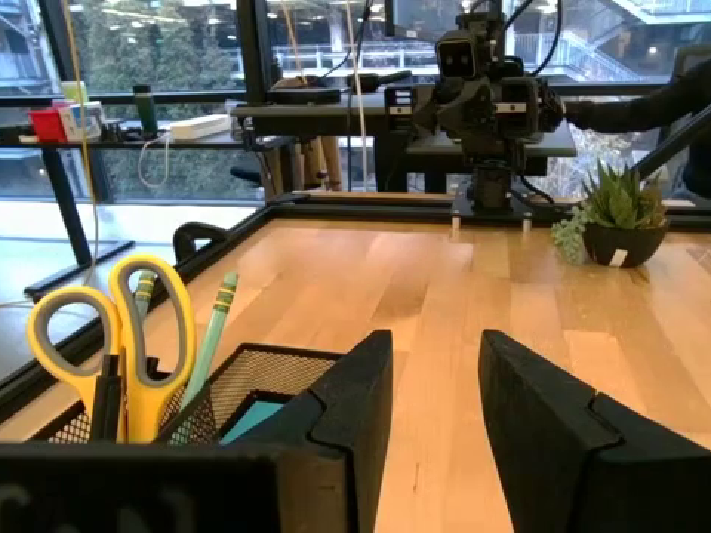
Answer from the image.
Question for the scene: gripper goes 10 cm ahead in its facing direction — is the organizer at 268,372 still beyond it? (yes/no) Yes
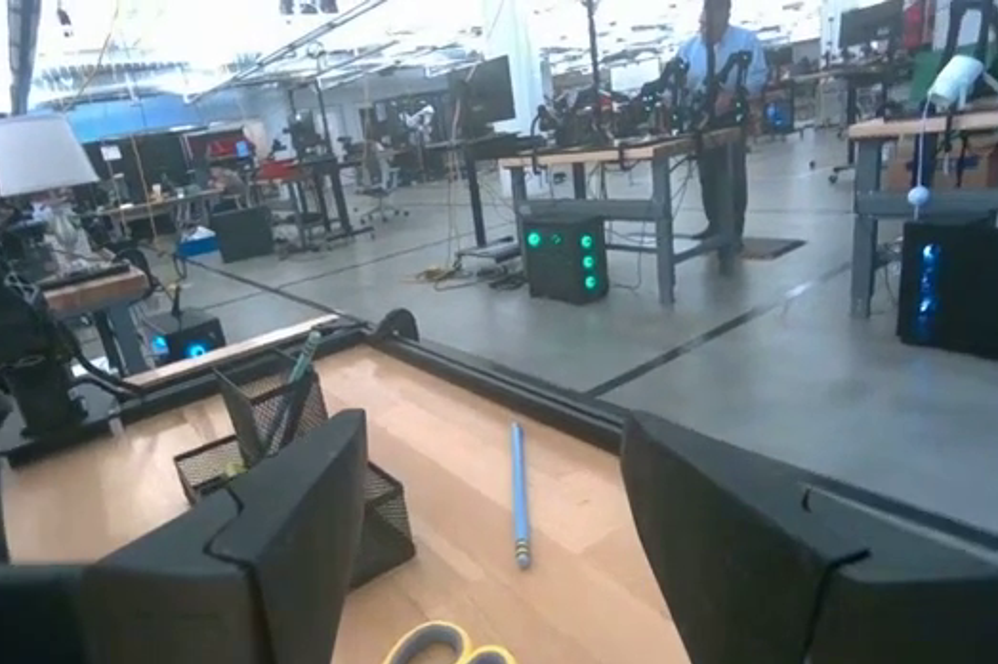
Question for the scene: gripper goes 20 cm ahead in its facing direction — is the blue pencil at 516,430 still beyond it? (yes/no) Yes
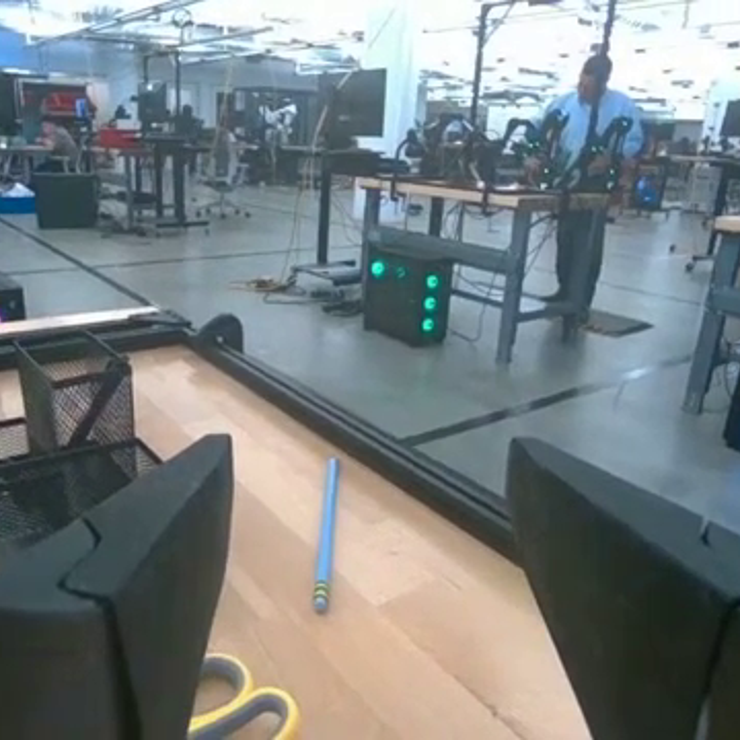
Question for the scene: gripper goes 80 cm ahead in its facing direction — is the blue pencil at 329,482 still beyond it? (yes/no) No
